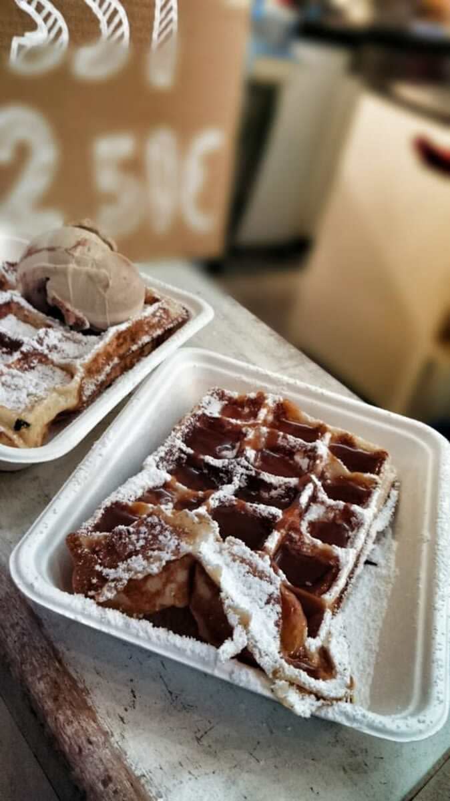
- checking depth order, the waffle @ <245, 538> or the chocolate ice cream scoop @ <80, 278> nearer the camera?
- The waffle is closer to the camera.
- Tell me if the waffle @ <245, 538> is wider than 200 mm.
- no
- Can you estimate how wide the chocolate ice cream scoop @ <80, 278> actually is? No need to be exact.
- My estimate is 6 cm.
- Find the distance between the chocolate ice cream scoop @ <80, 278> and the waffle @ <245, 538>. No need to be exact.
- The distance is about 14 cm.
